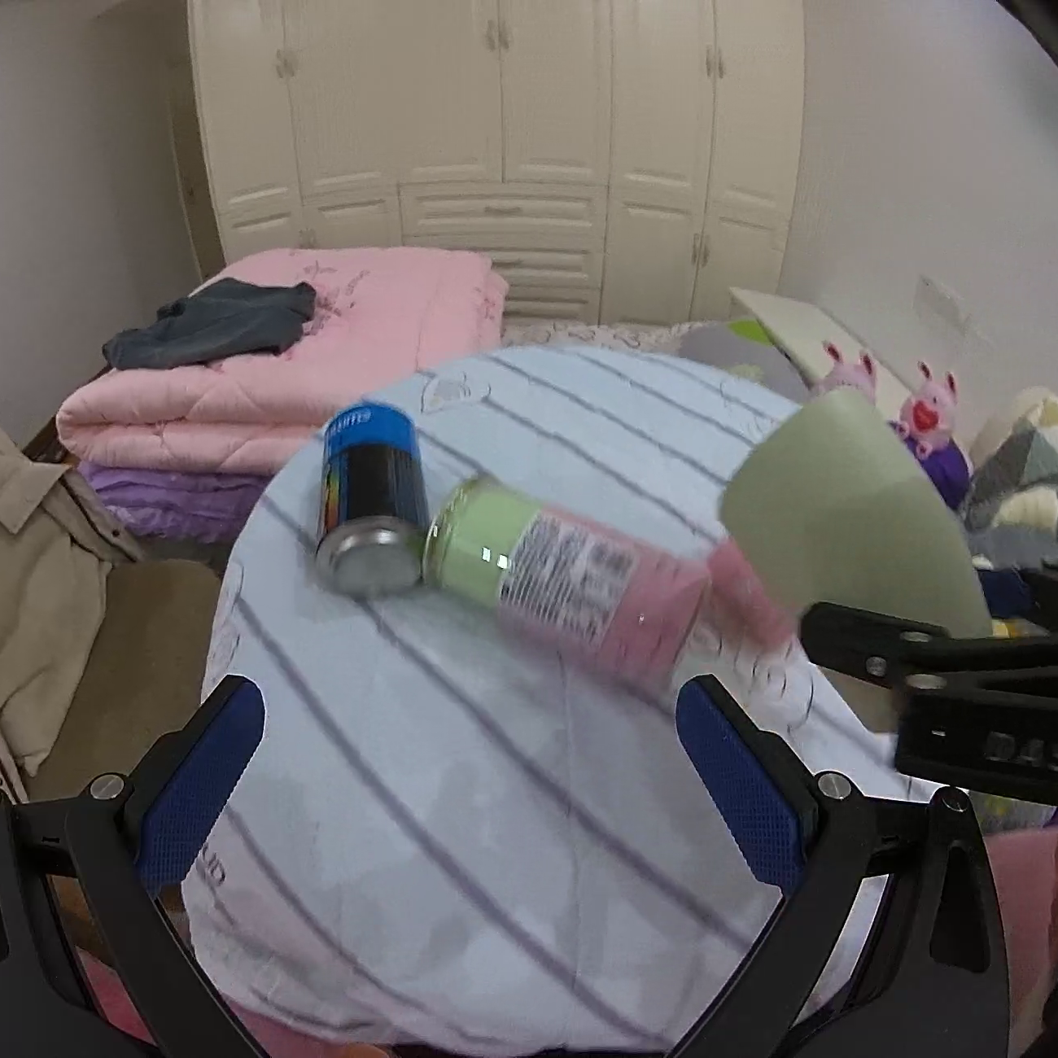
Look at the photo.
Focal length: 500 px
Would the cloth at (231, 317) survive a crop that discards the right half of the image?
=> Yes.
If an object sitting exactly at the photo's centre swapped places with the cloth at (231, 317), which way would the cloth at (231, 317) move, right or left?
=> Right.
